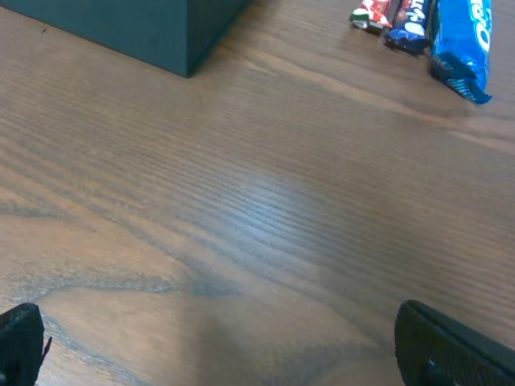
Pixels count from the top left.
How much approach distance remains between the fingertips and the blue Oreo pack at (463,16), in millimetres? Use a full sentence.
The forward distance from the fingertips along the gripper's axis to the blue Oreo pack at (463,16) is 255 millimetres.
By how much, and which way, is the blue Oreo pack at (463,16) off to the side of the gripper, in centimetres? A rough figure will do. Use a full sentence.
The side-to-side move that centers the gripper on the blue Oreo pack at (463,16) is 20 centimetres to the right.
